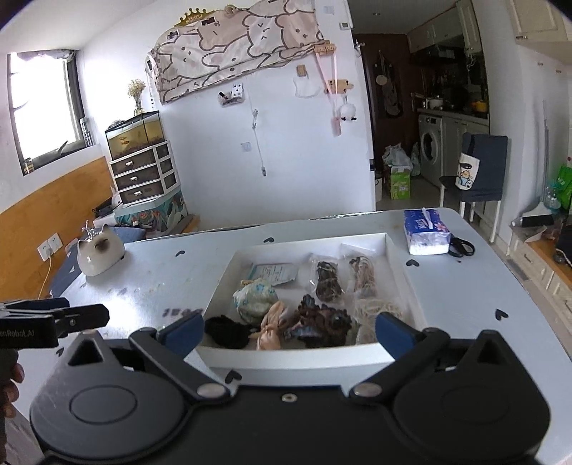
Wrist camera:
Q1. Let me check the distance from the spot at pixel [94, 416] to the spot at pixel [405, 142].
1: 12 feet
2: 20 feet
3: 33 feet
A1. 1: 12 feet

Q2. Say which is more distant from the camera: the spot at pixel [405, 142] or the spot at pixel [447, 211].
1: the spot at pixel [405, 142]
2: the spot at pixel [447, 211]
A2. 1: the spot at pixel [405, 142]

Q3. Kindly provide the distance between the spot at pixel [131, 345] and the spot at pixel [207, 183].
1: 3 feet
2: 9 feet
3: 5 feet
4: 17 feet
A3. 3: 5 feet

Q4. Could you estimate how far the spot at pixel [322, 127] is from the camera?
1: 4 feet
2: 9 feet
A4. 1: 4 feet

